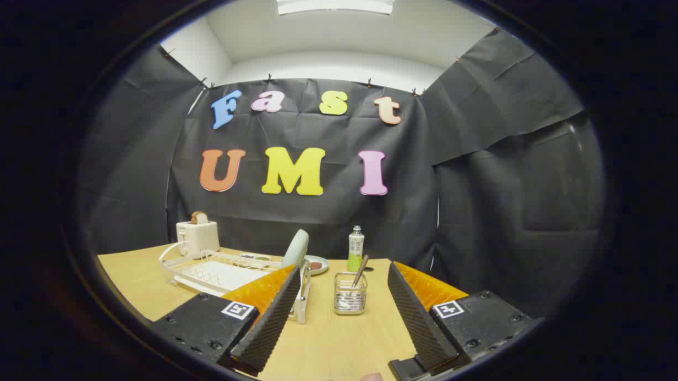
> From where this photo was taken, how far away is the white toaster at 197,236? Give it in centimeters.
53.1 cm.
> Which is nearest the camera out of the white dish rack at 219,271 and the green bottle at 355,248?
The white dish rack.
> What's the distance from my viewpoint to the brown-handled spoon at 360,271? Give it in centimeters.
37.7 cm.
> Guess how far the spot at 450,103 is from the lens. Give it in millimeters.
855 mm.
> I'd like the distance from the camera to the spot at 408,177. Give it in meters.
1.051 m.
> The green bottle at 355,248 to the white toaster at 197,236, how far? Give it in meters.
0.661 m.
